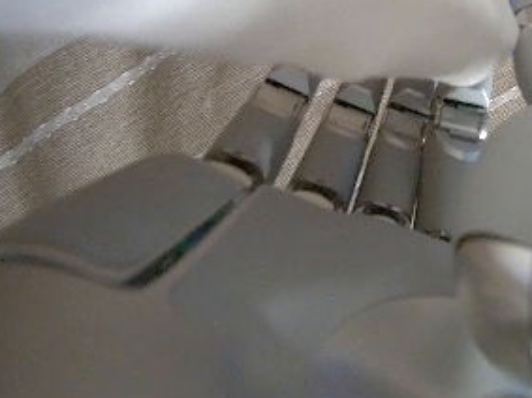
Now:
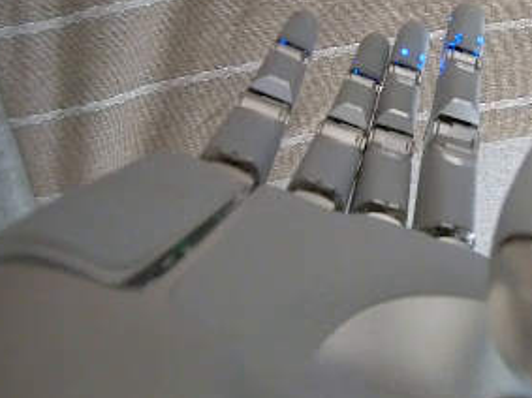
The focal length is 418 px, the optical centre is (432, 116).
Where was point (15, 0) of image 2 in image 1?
out of view
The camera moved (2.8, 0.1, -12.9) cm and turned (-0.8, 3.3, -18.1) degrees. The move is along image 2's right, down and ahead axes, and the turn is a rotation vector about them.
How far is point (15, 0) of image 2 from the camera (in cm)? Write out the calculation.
Same point in image 1: out of view, so can't triangulate
Estimated depth ≈ 52.8 cm
